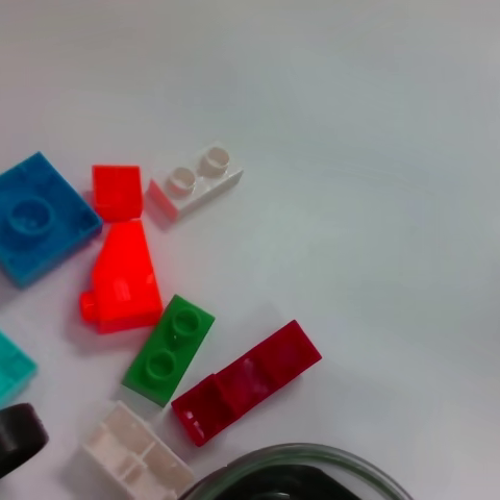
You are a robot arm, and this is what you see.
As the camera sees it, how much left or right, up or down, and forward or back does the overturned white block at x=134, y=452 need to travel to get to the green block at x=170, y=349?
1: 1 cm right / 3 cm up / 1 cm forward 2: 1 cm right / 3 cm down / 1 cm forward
1
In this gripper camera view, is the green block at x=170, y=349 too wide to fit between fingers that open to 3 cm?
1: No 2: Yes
1
